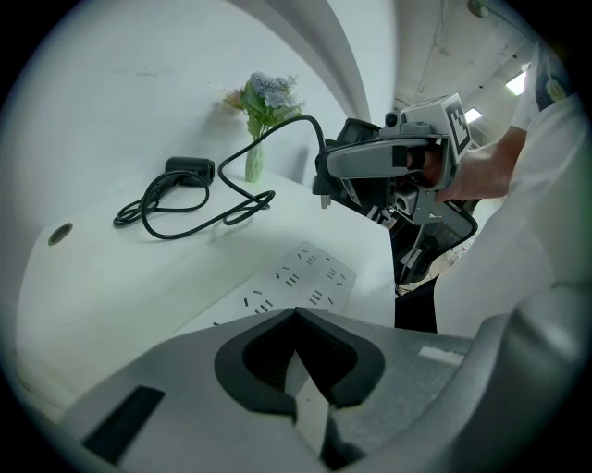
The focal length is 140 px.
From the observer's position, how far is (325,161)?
0.118 meters

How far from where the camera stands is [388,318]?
0.168 m

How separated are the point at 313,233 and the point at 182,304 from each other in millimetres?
248

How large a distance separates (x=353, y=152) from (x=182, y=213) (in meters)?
0.293

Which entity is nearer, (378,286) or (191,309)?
(191,309)

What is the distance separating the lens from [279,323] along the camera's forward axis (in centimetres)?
8.2

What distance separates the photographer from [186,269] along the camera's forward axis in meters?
0.145

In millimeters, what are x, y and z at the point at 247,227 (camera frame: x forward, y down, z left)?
(244, -15, 88)

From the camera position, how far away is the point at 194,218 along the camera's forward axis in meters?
0.223

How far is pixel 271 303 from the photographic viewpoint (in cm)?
11.9

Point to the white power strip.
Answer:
(301,278)

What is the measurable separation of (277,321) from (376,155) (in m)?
0.152

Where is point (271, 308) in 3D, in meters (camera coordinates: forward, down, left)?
(0.114, 0.064, 0.022)

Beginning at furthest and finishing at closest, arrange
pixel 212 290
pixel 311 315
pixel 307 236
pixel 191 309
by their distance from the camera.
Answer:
pixel 307 236 > pixel 212 290 > pixel 191 309 > pixel 311 315

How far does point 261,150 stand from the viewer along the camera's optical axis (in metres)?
0.390

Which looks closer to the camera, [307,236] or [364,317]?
[364,317]

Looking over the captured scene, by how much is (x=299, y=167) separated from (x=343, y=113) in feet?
2.611

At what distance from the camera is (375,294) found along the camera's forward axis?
0.200m
